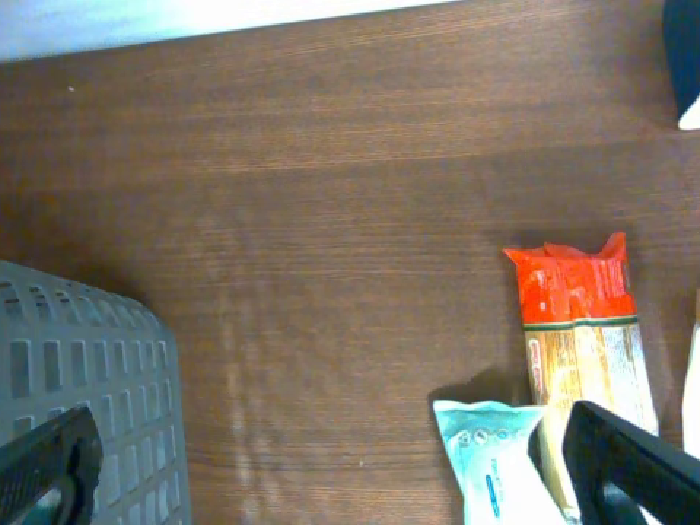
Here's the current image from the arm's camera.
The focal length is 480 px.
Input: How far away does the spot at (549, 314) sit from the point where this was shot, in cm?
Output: approx. 36.1 cm
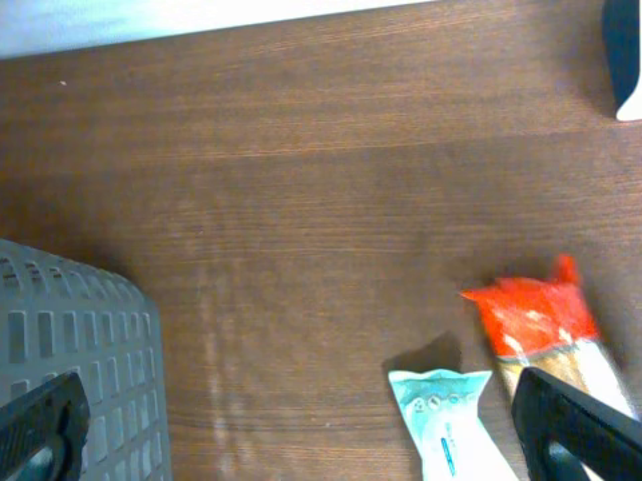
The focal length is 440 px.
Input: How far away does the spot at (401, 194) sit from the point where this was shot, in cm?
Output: approx. 42.2 cm
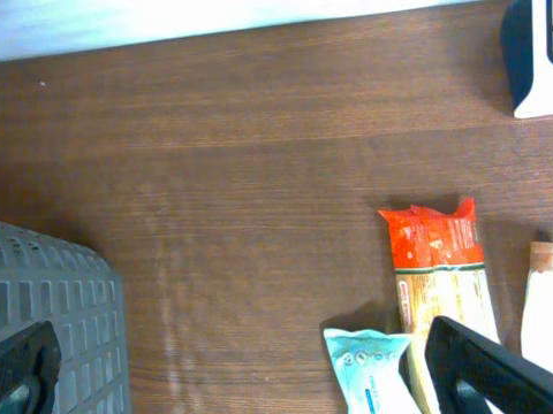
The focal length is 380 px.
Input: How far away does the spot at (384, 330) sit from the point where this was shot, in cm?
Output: approx. 39.7 cm
